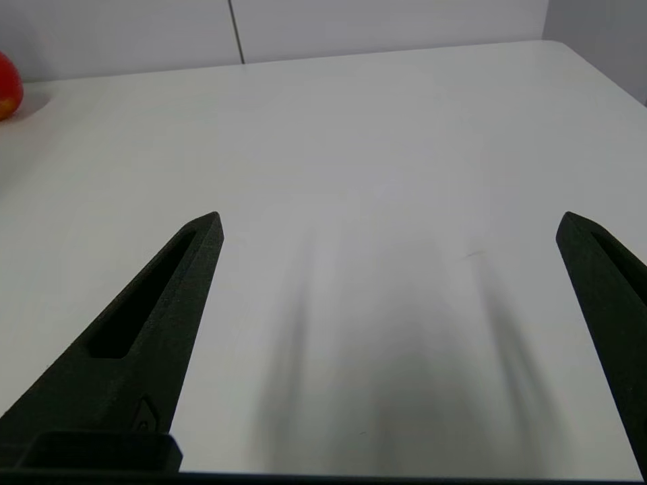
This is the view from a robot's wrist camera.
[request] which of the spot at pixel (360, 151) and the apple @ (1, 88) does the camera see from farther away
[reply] The apple @ (1, 88) sits farther back.
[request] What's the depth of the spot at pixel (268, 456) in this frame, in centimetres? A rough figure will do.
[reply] 19 cm or so.
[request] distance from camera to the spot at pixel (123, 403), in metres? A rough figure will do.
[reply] The depth is 0.08 m.
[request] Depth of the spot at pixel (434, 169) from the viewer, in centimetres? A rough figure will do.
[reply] Its depth is about 35 cm.
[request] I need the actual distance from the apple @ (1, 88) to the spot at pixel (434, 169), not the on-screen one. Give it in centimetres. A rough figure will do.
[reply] That's roughly 46 cm.
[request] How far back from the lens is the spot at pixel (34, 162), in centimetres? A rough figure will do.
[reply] It's about 42 cm away.
